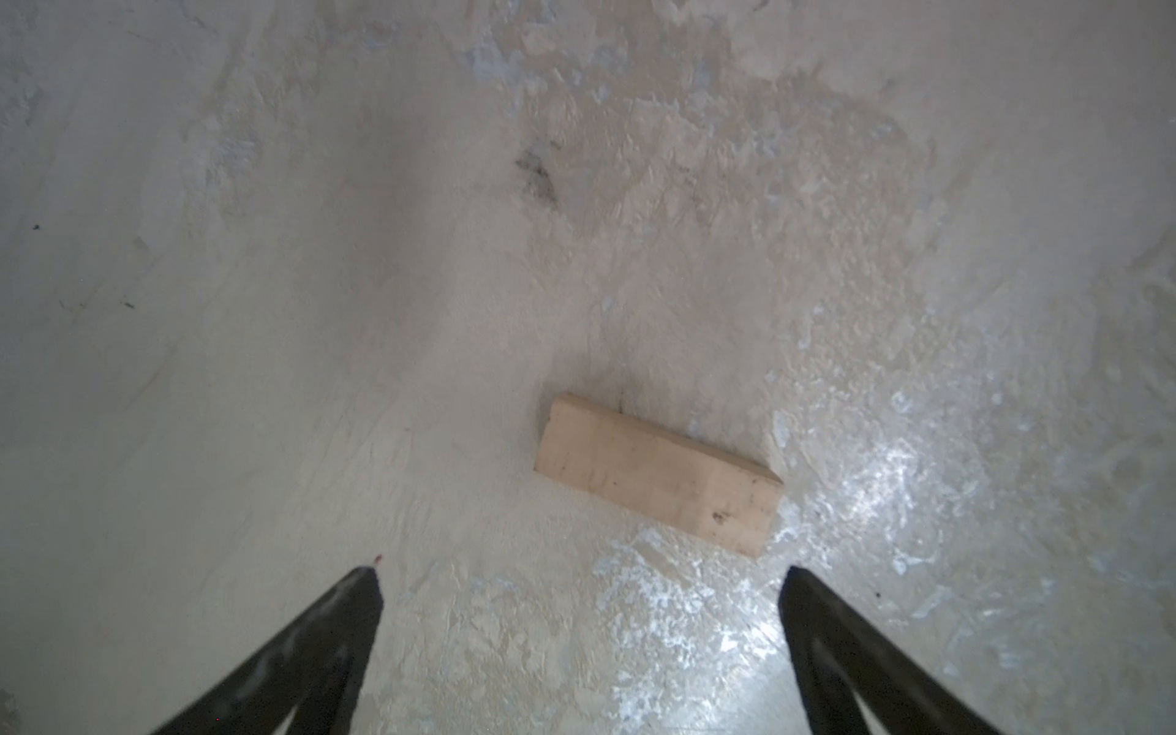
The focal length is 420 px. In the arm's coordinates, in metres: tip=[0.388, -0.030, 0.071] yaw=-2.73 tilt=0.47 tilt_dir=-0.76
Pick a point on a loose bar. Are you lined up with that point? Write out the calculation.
Loose bar: pixel (659, 473)
Spot straight below the gripper: (607, 506)
Error right in the picture ~ 0.019 m
Error up in the picture ~ 0.017 m
Picture right, in the arm's axes = (cos(yaw), sin(yaw)) = (cos(-2.73), sin(-2.73)) = (-0.916, -0.400)
Picture up, in the arm's axes = (-sin(yaw), cos(yaw)) = (0.400, -0.916)
Move = error right * picture right + error up * picture up = 0.019 * (-0.916, -0.400) + 0.017 * (0.400, -0.916) = (-0.011, -0.023) m
Target = tip + move = (0.388, -0.030) + (-0.011, -0.023) = (0.377, -0.053) m
Length of the move = sqrt((-0.011)**2 + (-0.023)**2) = 0.025 m
Lined up (within 0.02 m)? 0.025 >= 0.02, so no
